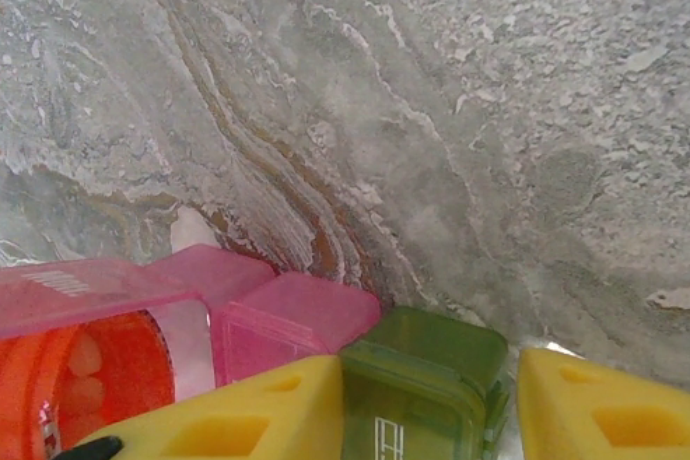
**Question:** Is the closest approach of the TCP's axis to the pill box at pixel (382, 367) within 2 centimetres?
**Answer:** Yes

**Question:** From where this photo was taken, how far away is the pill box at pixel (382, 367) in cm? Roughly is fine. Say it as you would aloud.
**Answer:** Nine centimetres

